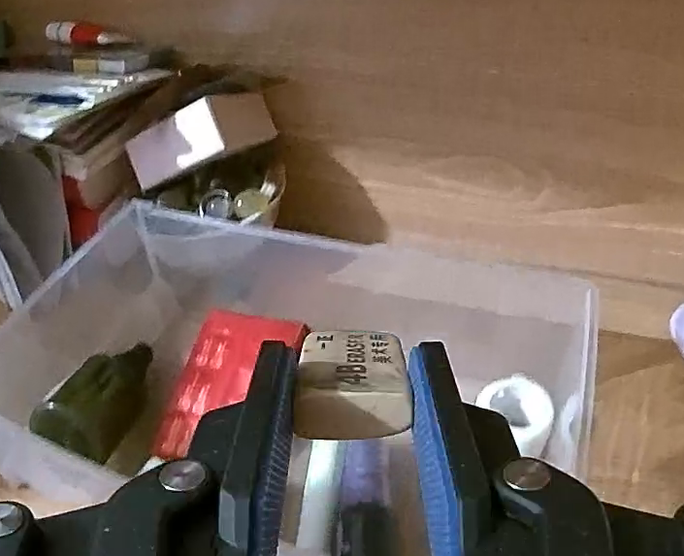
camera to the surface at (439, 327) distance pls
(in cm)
29.9 cm

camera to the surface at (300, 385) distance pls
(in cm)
11.7 cm

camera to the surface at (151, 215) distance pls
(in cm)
32.5 cm

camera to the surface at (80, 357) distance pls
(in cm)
29.6 cm

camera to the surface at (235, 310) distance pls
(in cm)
34.6 cm

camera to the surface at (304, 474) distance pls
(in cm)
27.3 cm

